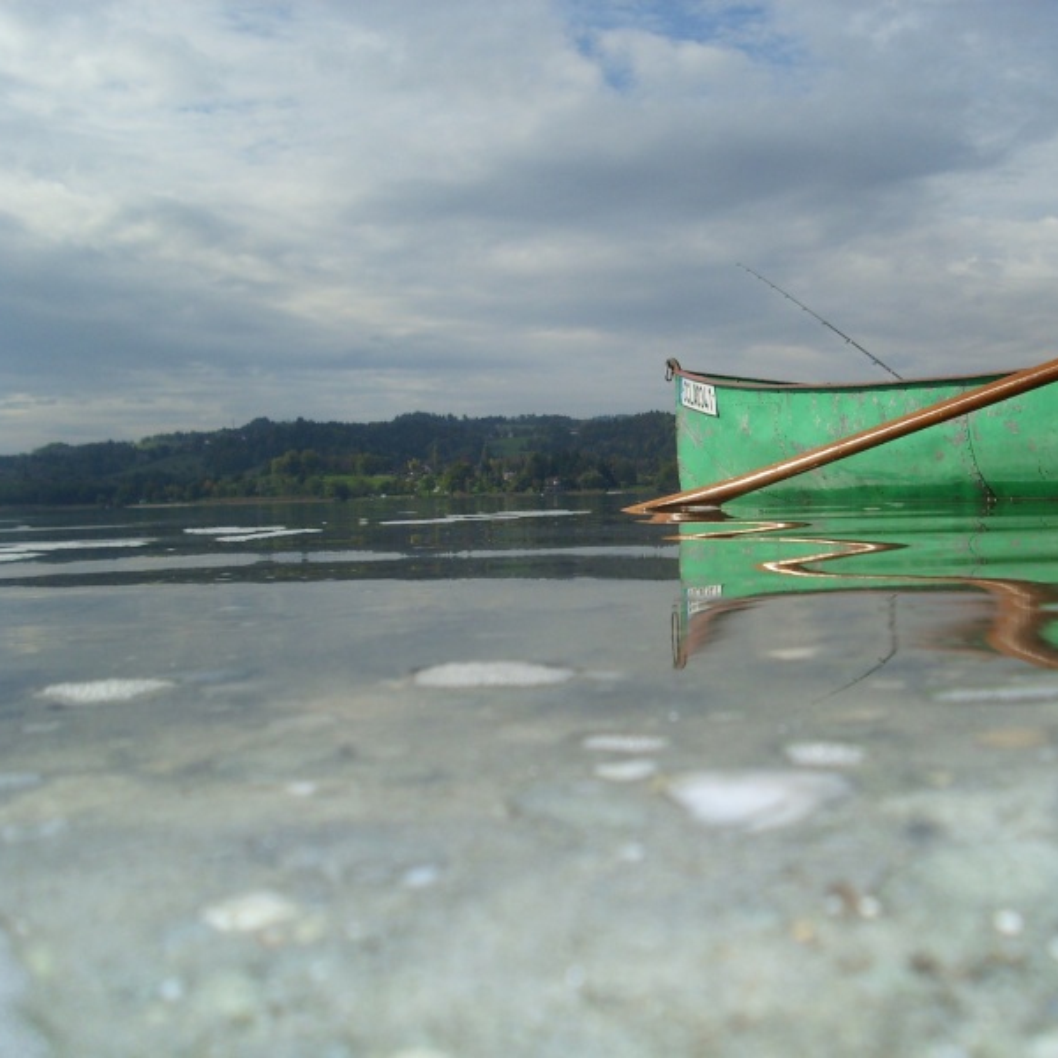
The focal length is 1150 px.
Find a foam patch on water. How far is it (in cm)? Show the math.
Location: (482, 517)
Endpoints: (383, 522), (586, 512)
Span in the image = √((586 − 383)² + (522 − 512)²) = 203 px
Actual span ≈ 50.0 cm
Depth = focal length × actual span / span in the image = 1150 × 50.0 / 203 = 283.3 cm
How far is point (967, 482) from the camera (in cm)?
220.8
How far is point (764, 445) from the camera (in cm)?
257.0
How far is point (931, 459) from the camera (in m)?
2.22
